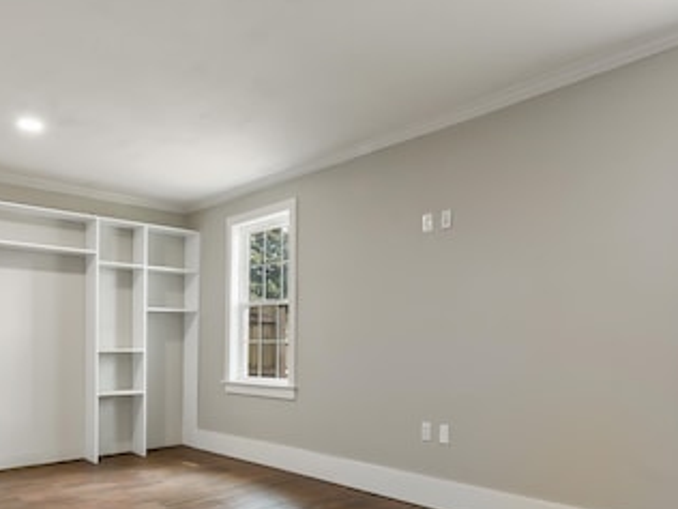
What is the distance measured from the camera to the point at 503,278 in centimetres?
336

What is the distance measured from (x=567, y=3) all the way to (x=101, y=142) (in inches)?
127

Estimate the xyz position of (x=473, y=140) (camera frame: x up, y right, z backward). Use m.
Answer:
(0.69, 0.84, -3.65)

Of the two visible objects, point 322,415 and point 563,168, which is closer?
point 563,168

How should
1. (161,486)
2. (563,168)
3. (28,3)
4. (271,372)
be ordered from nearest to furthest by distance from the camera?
(28,3), (563,168), (161,486), (271,372)

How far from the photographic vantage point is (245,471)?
4.58 meters

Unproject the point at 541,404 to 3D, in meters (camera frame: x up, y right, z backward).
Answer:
(-0.85, 1.14, -3.08)

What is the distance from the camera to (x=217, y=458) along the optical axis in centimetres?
513

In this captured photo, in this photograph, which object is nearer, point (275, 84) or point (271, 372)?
point (275, 84)

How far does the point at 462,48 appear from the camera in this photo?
118 inches

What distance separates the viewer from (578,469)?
2.87m

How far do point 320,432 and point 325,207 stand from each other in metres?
1.78

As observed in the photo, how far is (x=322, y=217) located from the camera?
4.62 meters

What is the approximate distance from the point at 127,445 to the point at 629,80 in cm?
514

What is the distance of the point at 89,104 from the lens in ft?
12.0

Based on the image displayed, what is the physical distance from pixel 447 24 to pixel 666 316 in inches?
67.9

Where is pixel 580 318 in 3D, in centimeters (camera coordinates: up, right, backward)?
(-36, 129, -298)

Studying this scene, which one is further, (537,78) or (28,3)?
(537,78)

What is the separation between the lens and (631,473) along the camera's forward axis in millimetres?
2675

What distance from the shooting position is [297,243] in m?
4.79

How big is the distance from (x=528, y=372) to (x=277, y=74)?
217 cm

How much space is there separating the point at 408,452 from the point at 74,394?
327 centimetres

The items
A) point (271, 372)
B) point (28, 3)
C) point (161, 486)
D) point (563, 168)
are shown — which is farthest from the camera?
point (271, 372)
